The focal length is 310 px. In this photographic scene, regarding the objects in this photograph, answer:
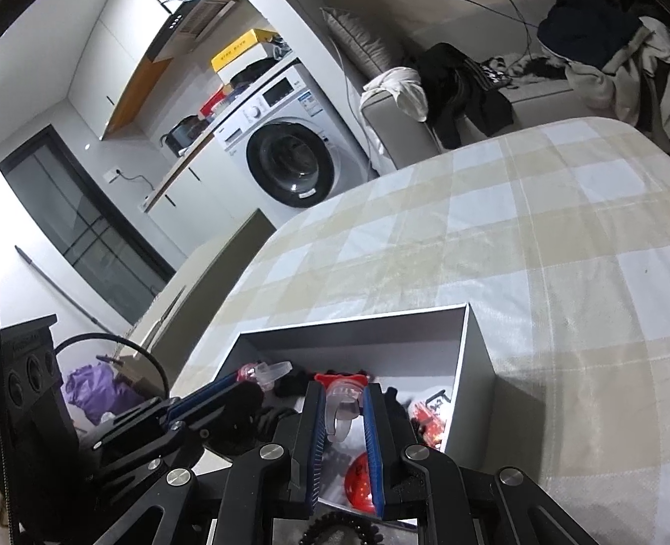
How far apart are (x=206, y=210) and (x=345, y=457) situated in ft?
6.841

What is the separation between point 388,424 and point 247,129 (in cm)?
154.1

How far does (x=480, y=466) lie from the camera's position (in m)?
0.119

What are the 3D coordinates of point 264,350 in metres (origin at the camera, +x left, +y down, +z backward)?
(0.059, 0.064, -0.244)

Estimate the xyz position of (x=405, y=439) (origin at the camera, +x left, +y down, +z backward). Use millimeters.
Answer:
(-21, 50, -81)

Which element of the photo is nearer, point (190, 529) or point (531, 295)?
point (190, 529)

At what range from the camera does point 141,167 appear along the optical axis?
7.107 feet

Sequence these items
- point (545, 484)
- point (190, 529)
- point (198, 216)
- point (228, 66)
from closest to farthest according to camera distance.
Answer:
point (190, 529), point (545, 484), point (228, 66), point (198, 216)

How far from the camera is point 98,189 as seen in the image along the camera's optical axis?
182.9 centimetres

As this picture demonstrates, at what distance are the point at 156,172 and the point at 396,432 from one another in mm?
2864

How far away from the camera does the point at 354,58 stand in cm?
112.1

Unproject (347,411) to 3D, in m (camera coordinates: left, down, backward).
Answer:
(-0.005, 0.061, -0.125)

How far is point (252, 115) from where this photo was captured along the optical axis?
51.34 inches

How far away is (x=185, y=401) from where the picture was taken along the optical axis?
0.146 metres

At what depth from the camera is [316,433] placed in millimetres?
84

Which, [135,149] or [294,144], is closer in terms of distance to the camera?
[294,144]

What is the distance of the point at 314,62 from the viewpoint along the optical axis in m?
1.093

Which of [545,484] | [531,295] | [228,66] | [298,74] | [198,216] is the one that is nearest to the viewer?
[545,484]

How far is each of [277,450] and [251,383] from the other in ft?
0.273

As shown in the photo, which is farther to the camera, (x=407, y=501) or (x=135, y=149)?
(x=135, y=149)

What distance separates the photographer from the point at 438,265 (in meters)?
0.265

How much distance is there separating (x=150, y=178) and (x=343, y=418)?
2.793 m

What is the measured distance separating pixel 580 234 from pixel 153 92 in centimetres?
282.8
